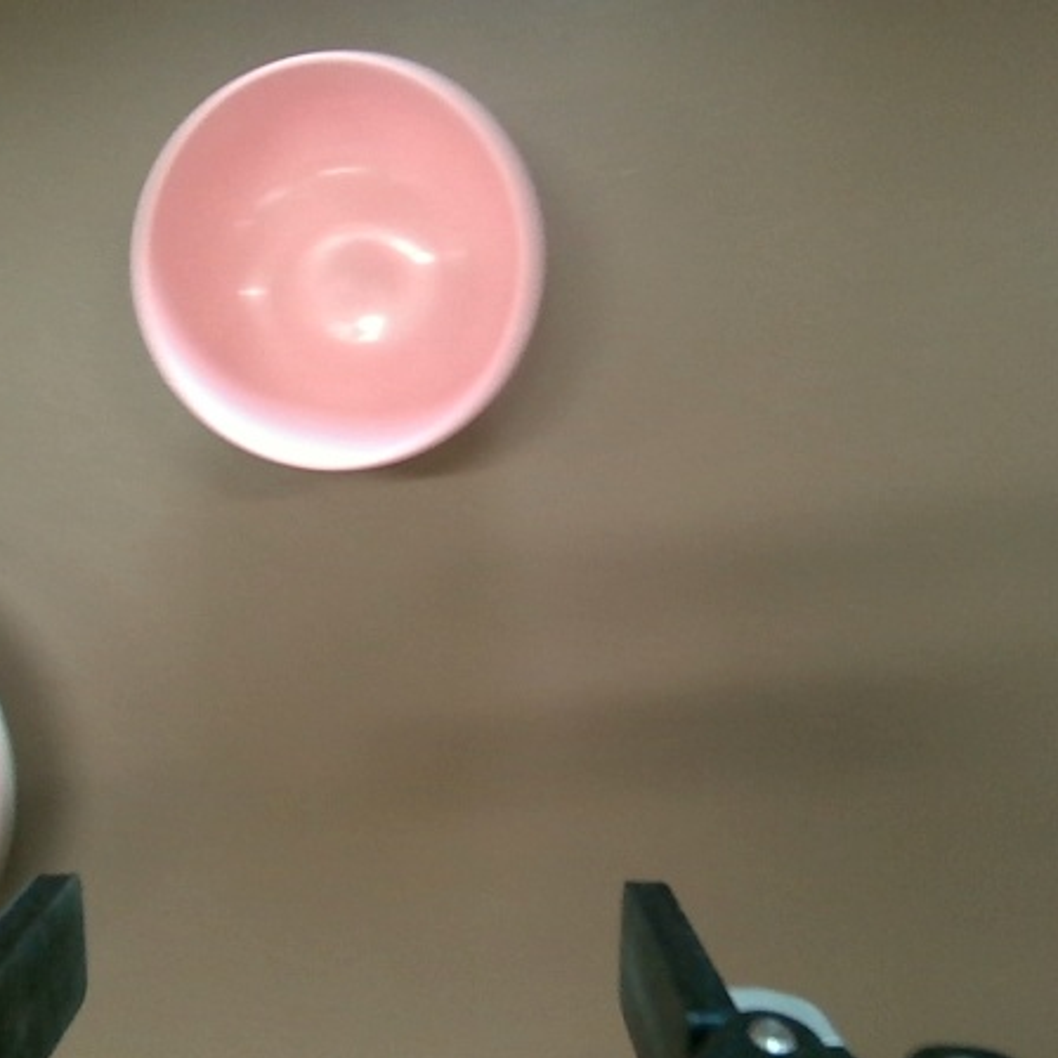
Q: Is the pink plate at column 338, row 223 narrow enough for fingers limited to a 30cm opening?
A: Yes
Q: Picture the camera frozen in place: which way must the pink plate at column 338, row 223 move to reach the horizontal centre of the image?
A: right
